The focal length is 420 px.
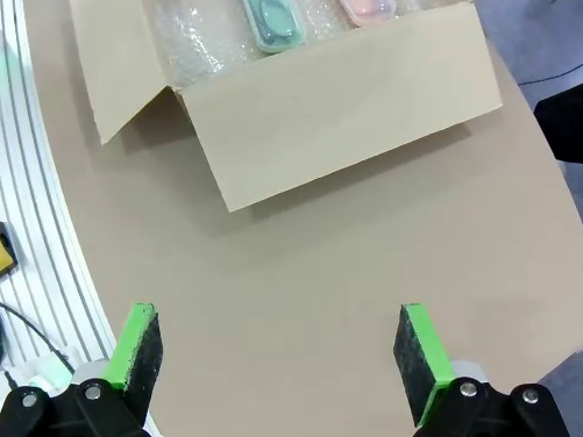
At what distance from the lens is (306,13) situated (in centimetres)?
49.7

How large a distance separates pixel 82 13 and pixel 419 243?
0.499 meters

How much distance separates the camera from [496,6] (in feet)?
5.013

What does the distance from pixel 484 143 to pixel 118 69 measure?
1.455 feet

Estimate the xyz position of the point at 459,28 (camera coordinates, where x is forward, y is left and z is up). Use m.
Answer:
(0.411, -0.186, 0.210)

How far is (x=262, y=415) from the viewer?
1.441ft

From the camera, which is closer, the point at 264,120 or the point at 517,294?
the point at 264,120

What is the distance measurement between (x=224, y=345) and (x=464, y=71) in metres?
0.406

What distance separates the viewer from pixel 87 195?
46.2 centimetres

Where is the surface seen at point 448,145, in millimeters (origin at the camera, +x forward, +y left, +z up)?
(489, -193, 89)

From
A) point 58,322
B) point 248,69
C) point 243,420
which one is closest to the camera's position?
point 248,69

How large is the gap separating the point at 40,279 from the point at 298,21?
0.544 m

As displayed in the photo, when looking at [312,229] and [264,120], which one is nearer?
[264,120]

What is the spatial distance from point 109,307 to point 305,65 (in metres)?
0.340

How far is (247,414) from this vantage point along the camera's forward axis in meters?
0.439

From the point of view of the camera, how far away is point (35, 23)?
0.490 meters

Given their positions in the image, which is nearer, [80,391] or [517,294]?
[80,391]

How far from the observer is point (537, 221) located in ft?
1.584

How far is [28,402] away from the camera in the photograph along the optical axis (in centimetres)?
8.3

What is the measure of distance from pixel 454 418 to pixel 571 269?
0.518 meters

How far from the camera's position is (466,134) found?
1.616ft

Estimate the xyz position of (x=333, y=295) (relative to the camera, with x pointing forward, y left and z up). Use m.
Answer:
(0.460, -0.046, -0.085)

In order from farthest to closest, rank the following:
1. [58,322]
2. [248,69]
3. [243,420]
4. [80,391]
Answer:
1. [58,322]
2. [243,420]
3. [248,69]
4. [80,391]
